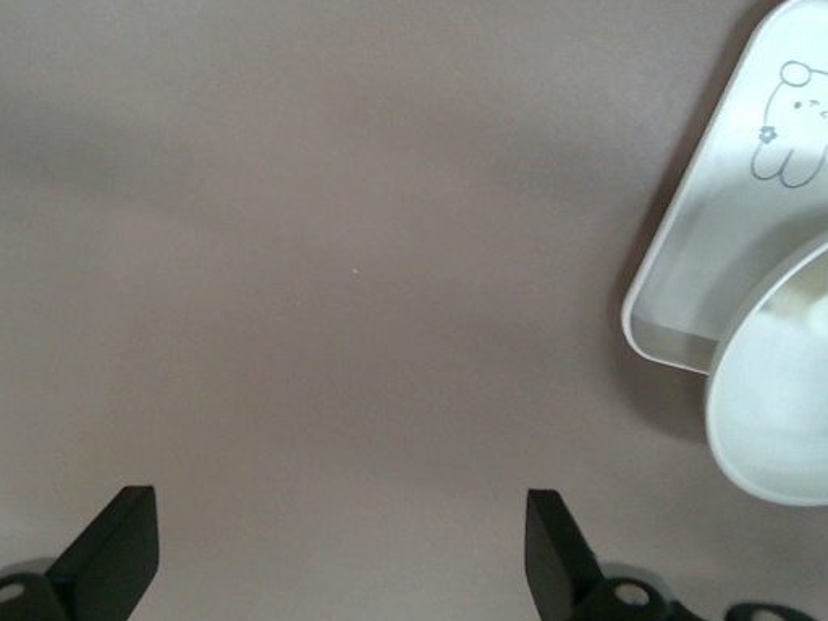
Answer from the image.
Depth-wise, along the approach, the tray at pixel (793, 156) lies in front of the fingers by 20.4 cm.
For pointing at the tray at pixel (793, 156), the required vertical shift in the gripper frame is up.
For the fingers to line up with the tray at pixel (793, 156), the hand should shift 24.7 cm to the right.
